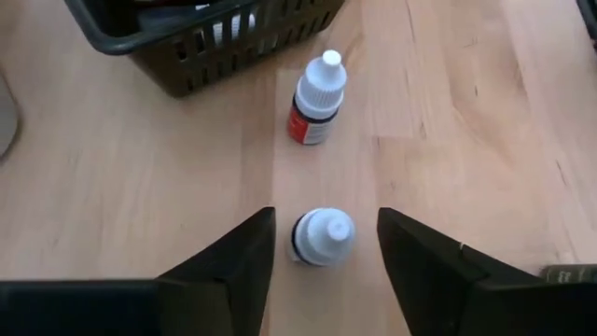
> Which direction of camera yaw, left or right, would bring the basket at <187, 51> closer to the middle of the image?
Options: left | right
left
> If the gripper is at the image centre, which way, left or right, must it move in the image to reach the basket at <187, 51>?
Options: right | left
left
